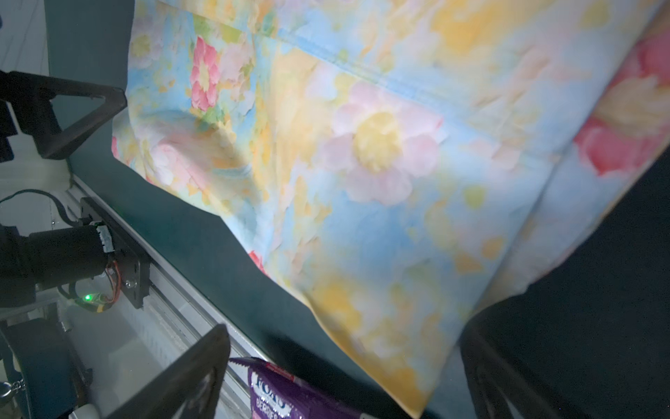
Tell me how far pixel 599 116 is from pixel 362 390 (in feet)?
0.527

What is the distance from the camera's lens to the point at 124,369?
36.7cm

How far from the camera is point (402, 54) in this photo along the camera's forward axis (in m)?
0.089

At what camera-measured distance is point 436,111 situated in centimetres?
8.4

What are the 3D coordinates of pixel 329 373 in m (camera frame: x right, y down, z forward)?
(-0.009, 0.104, 0.154)

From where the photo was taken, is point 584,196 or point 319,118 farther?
point 319,118

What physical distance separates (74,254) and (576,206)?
0.436m

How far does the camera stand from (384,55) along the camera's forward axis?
0.305ft

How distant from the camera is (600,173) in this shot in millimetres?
68

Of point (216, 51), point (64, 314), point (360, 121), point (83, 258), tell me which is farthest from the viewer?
point (64, 314)

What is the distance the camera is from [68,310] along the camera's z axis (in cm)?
50.8

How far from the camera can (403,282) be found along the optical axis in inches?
3.84

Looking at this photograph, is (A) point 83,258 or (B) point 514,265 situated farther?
(A) point 83,258

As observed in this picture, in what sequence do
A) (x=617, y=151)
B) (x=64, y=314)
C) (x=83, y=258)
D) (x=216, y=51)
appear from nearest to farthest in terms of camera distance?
(x=617, y=151)
(x=216, y=51)
(x=83, y=258)
(x=64, y=314)

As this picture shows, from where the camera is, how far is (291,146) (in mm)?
118

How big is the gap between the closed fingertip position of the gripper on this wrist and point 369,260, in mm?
31

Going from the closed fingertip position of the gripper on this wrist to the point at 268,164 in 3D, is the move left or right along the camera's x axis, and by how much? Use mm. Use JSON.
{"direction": "left", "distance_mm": 46}

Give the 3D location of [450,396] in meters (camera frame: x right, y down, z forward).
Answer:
(0.053, 0.089, 0.116)

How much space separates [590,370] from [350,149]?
0.403 ft

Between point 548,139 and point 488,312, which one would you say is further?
point 488,312

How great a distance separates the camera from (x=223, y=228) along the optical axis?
7.78 inches

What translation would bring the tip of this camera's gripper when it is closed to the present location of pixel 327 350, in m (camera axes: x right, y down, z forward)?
(-0.009, 0.038, 0.058)

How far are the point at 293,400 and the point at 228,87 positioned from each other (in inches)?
7.73

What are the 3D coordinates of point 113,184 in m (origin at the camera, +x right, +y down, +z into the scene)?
(-0.305, -0.025, 0.312)

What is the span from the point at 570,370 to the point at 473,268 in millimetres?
58

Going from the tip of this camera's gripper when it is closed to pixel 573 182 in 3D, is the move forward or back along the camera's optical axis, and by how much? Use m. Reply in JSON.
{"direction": "back", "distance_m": 0.023}
